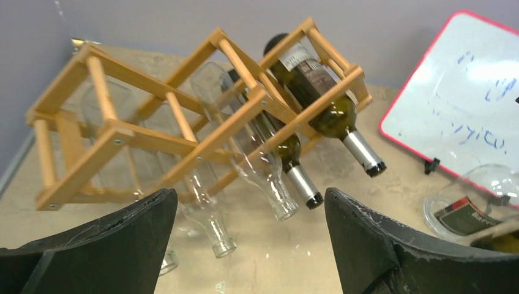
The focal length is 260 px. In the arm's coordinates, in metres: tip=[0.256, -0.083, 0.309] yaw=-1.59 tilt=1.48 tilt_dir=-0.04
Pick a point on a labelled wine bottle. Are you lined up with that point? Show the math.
Labelled wine bottle: at (315, 86)
Going straight down, the gripper lands at: (216, 289)
Offset right in the picture ~ 0.113 m
Offset up in the picture ~ 0.255 m
Picture right, in the arm's axes = (cos(yaw), sin(yaw)) = (cos(-1.59), sin(-1.59)) = (-0.019, -1.000)
Picture up, in the arm's axes = (-sin(yaw), cos(yaw)) = (1.000, -0.019)
Move = offset right * picture right + offset up * picture up = 0.113 * (-0.019, -1.000) + 0.255 * (1.000, -0.019) = (0.253, -0.118) m
New position = tip + move = (0.256, -0.083) + (0.253, -0.118) = (0.509, -0.201) m
Distance to move = sqrt(0.253**2 + (-0.118)**2) = 0.279 m
Lined up (within 0.02 m)? 0.279 >= 0.02, so no
